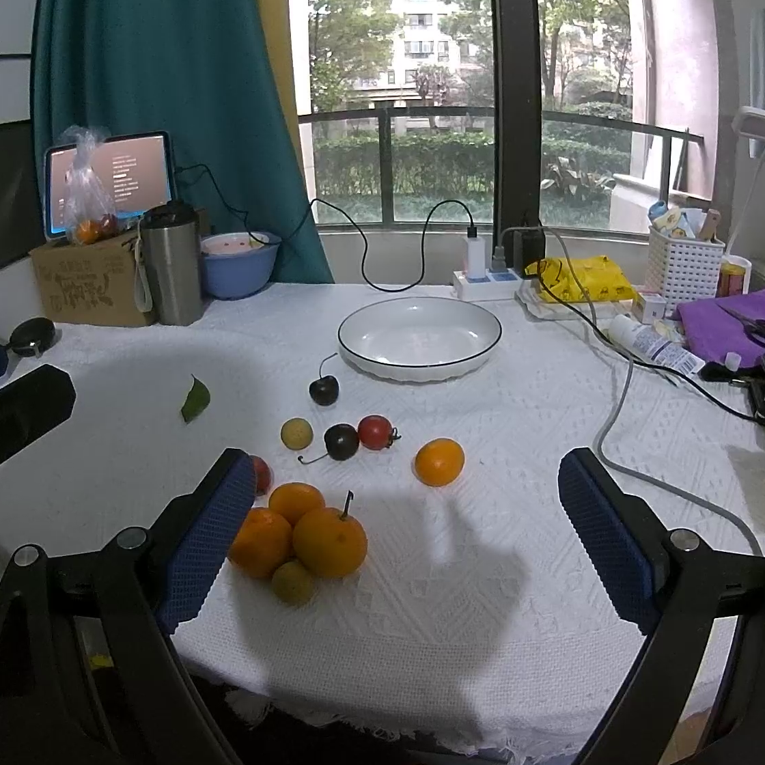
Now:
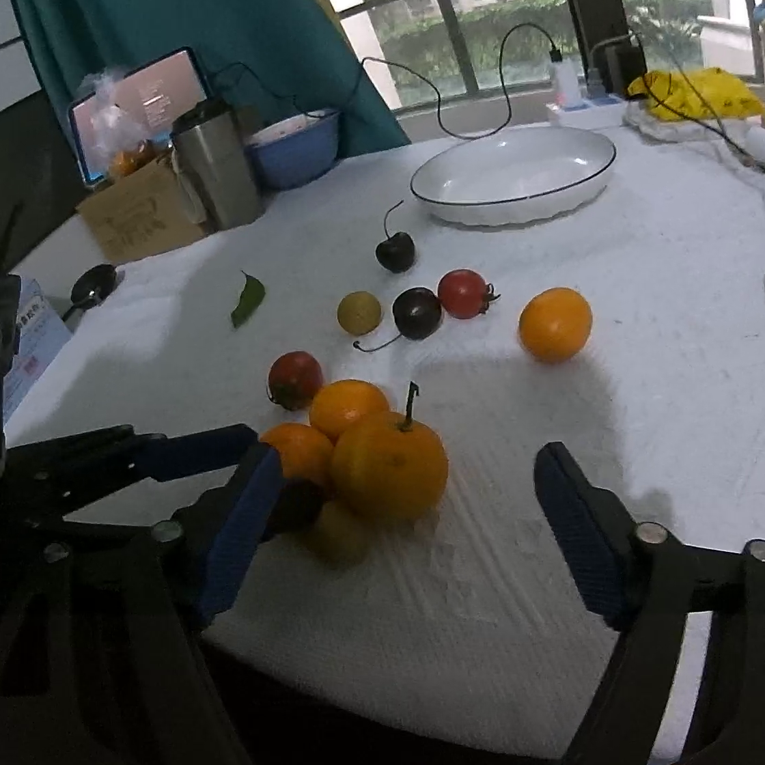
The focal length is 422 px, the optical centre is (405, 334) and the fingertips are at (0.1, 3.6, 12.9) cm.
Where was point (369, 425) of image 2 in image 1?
[318, 514]
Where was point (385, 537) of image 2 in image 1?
[324, 587]
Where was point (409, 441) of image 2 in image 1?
[346, 527]
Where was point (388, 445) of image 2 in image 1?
[334, 528]
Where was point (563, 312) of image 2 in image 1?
[445, 455]
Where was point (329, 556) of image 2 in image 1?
[287, 597]
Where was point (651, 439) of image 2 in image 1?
[498, 536]
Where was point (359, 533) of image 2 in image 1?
[309, 583]
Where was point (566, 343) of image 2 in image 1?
[445, 475]
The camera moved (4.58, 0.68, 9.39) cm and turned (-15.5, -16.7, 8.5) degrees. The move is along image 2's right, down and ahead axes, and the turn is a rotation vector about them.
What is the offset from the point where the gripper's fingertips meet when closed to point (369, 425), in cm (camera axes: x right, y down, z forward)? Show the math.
Same point in image 1: (318, 514)
Lens distortion: large, but it mostly cancels out here
Corrected for the turn = (318, 514) rotated by (15.5, 16.7, -8.5) degrees = (462, 390)
Shift in x = 462 - 369 = 93 px
Pixels from centre = 462 - 405 = 57 px
Depth = (focal length * move right - pixels from centre * move ahead) / shift = (422 * 4.58 - 57 * 9.39) / 93 = (1932.76 - 535.23) / 93 = 1397.53 / 93 = 15.0 cm
Right of the camera = (x - centre x) * depth / focal length = (369 - 405) * 15.0 / 422 = -1.3 cm
Down from the camera = (y - centre y) * depth / focal length = (425 - 334) * 15.0 / 422 = 3.2 cm
Offset = (right, down, depth) - fingertips = (-1.3, 3.2, 15.0) - (0.1, 3.6, 12.9) = (-1.4, -0.4, 2.1) cm
Would the fingertips close on that exact spot? no
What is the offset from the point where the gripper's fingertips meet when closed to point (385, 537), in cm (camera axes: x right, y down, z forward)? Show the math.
Same point in image 1: (324, 587)
Lens distortion: too large to triangulate
Depth ~ 15.1 cm
Right of the camera ~ -0.8 cm
Down from the camera ~ 8.0 cm
Offset = (right, down, depth) - fingertips = (-0.8, 8.0, 15.1) - (0.1, 3.6, 12.9) = (-0.9, 4.4, 2.2) cm
Would the fingertips close on that exact spot? no
